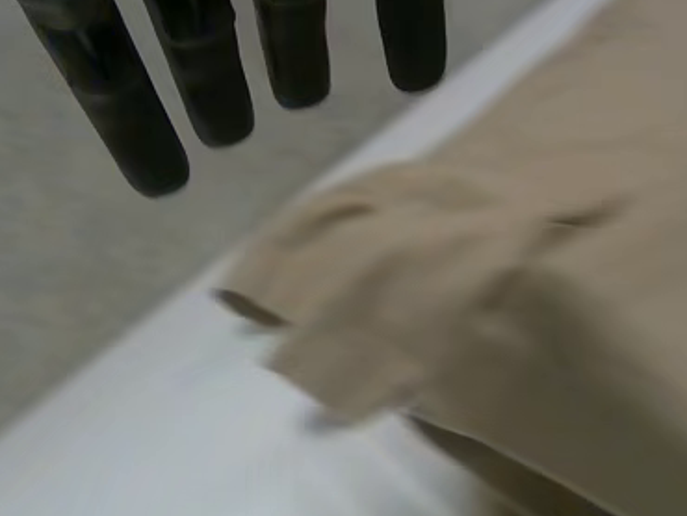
**How far does the camera sit from the spot at pixel (x=51, y=383)? A rough figure will do.**
Estimated at 73 centimetres.

**Which one is deeper in the image, the spot at pixel (x=351, y=134) or the spot at pixel (x=90, y=453)?**
I think the spot at pixel (x=351, y=134).

**distance camera the spot at pixel (x=123, y=10)
A rough figure will do.**
The depth is 70 centimetres.

**How far does the camera sit from the spot at pixel (x=253, y=357)? A rough figure will do.**
59 centimetres, roughly.

**Between the spot at pixel (x=43, y=455) and the spot at pixel (x=247, y=244), which is nearer the lens?**
Going with the spot at pixel (x=43, y=455).

**need distance the spot at pixel (x=43, y=455) to the spot at pixel (x=90, y=453)
A rough figure will do.**
Roughly 6 centimetres.

